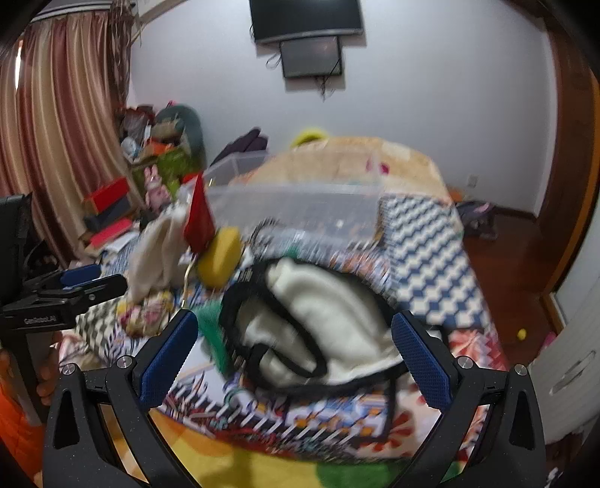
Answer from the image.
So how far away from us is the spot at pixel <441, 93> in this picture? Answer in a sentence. The distance between the lens and the spot at pixel <441, 93> is 104.6 cm.
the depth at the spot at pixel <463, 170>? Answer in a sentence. The camera sees the spot at pixel <463, 170> at a depth of 131.6 cm.
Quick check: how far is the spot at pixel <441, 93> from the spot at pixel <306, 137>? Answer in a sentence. A straight line from the spot at pixel <441, 93> to the spot at pixel <306, 137> would be 103.0 cm long.
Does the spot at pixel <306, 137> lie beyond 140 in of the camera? No.
